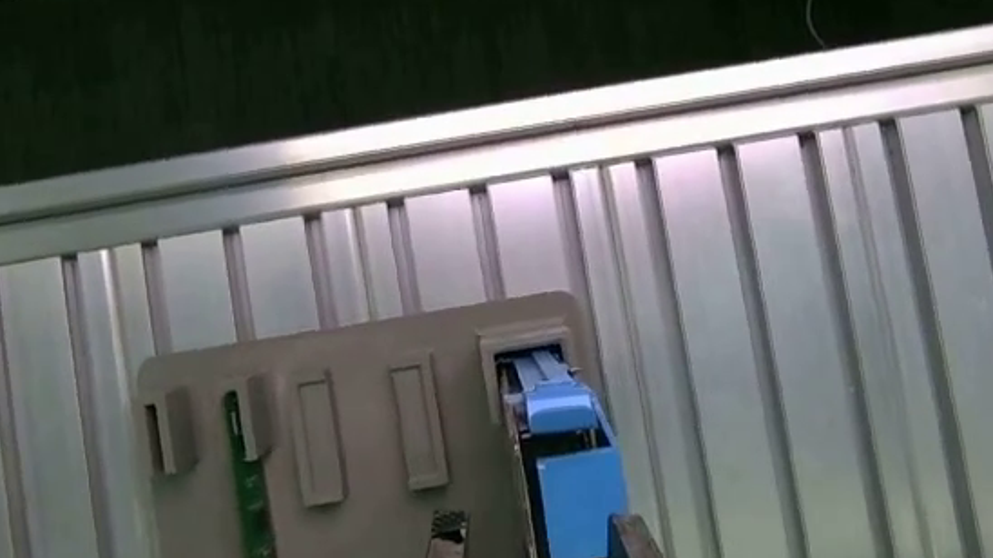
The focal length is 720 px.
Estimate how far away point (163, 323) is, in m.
0.336
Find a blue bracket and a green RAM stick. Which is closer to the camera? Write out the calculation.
Blue bracket: at (580, 481), depth ≈ 17.7 cm
Green RAM stick: at (258, 535), depth ≈ 31.0 cm
Depths: 17.7 < 31.0
Answer: blue bracket
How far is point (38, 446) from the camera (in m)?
0.332
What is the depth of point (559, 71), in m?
1.132
